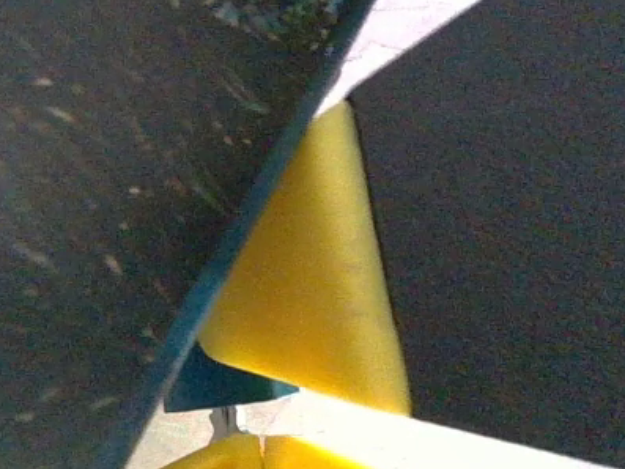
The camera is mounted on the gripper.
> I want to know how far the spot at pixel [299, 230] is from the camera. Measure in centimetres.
6.8 cm
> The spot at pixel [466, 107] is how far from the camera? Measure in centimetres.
6.2 cm
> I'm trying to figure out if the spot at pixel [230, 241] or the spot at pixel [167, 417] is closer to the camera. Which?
The spot at pixel [230, 241]
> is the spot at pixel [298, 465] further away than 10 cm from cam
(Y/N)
N
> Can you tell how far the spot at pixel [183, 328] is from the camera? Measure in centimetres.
6.1 cm
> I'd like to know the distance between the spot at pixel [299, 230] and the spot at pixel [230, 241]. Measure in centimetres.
0.8 cm
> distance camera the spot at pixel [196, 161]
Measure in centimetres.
6.3 cm
